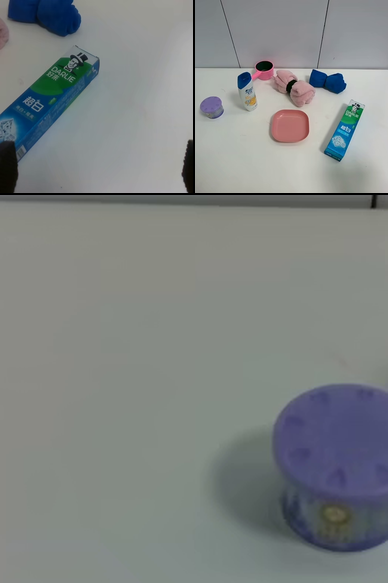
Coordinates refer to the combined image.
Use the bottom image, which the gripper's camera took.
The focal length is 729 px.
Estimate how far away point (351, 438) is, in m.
0.387
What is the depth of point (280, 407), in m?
0.479
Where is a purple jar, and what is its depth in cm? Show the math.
Position in the image: (347, 466)
Edge pixels: (349, 383), (349, 551)
Size in the image = 551 - 383 = 168 px
Real size ≈ 9.3 cm
Depth = focal length × real size / size in the image = 729 × 9.3 / 168 = 40.4 cm
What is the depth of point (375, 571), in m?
0.407
